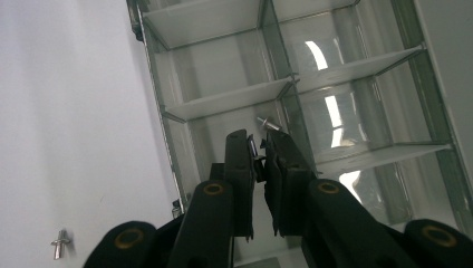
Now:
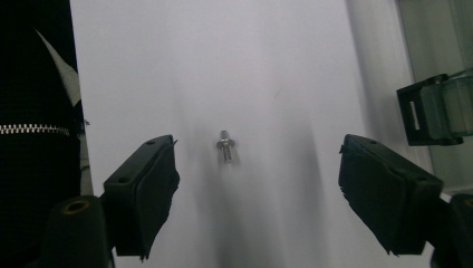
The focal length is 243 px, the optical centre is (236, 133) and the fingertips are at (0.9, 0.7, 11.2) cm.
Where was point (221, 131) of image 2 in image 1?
[59, 232]
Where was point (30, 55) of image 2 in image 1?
out of view
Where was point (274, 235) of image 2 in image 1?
out of view
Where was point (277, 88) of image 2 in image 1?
[101, 194]
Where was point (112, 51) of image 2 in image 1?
out of view
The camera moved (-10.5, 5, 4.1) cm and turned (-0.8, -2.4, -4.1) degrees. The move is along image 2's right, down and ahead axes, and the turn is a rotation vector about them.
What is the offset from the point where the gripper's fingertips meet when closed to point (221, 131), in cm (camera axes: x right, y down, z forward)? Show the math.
Same point in image 1: (59, 232)
Lens distortion: small
With the camera's turn undone = (59, 232) rotated by (0.8, 2.4, 4.1) degrees = (69, 213)
Disparity in x = 69 - 221 = -152 px
Pixels from centre = 69 - 236 = -167 px
Depth = (focal length · move right - pixels from centre · move ahead) / disparity = (243 · (-10.5) - (-167) · 4.1) / (-152) = (-2551.5 - (-684.7)) / (-152) = -1866.8 / (-152) = 12.3 cm
Right of the camera = (x - centre x) · depth / focal length = (221 - 236) · 12.3 / 243 = -0.8 cm
Down from the camera = (y - centre y) · depth / focal length = (131 - 133) · 12.3 / 243 = -0.1 cm
From the fingertips = (right, down, depth) - fingertips = (-0.8, -0.1, 12.3) - (0.9, 0.7, 11.2) = (-1.7, -0.8, 1.1) cm
Between the fingers? maybe
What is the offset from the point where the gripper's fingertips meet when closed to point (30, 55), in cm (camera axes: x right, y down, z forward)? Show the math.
Same point in image 1: out of view, so can't triangulate
Estimated depth ≈ 18.2 cm
Right of the camera = (x - centre x) · depth / focal length = (30 - 236) · 18.2 / 243 = -15.4 cm
Down from the camera = (y - centre y) · depth / focal length = (55 - 133) · 18.2 / 243 = -5.8 cm
From the fingertips = (right, down, depth) - fingertips = (-15.4, -5.8, 18.2) - (0.9, 0.7, 11.2) = (-16.3, -6.5, 7.0) cm
Between the fingers? no
